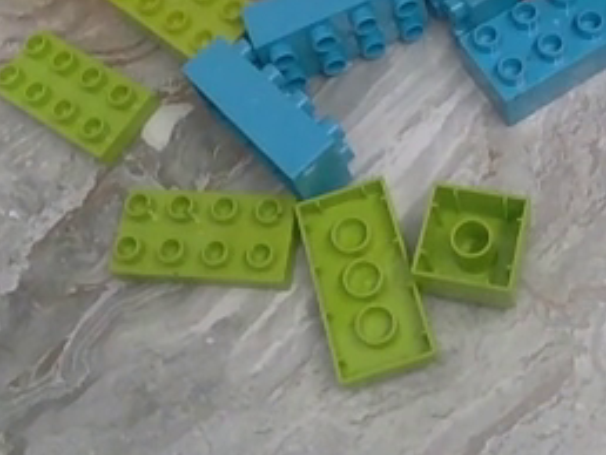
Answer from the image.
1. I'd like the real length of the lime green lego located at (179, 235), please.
2.4 inches
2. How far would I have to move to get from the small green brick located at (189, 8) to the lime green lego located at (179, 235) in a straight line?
3.5 inches
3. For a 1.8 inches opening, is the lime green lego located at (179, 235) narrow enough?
Yes
